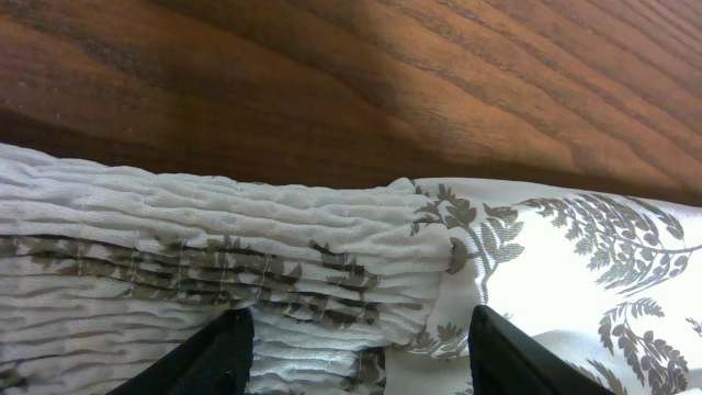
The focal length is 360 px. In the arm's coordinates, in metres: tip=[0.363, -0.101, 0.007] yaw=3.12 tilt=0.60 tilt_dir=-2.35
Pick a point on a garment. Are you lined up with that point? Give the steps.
Garment: pixel (359, 269)
Spot straight below the gripper: (350, 324)
Offset right in the picture ≈ 0.001 m
Offset up in the picture ≈ 0.016 m
Picture right, in the arm's axes = (cos(yaw), sin(yaw)) = (cos(3.12), sin(3.12)) = (-1.000, 0.022)
Picture up, in the arm's axes = (-sin(yaw), cos(yaw)) = (-0.022, -1.000)
Move = offset right · picture right + offset up · picture up = 0.001 · (-1.000, 0.022) + 0.016 · (-0.022, -1.000) = (-0.001, -0.016) m
Target = tip + move = (0.363, -0.101) + (-0.001, -0.016) = (0.362, -0.117) m
Distance to move = √((-0.001)² + (-0.016)²) = 0.016 m
Lined up (within 0.02 m)? 0.016 < 0.02, so yes
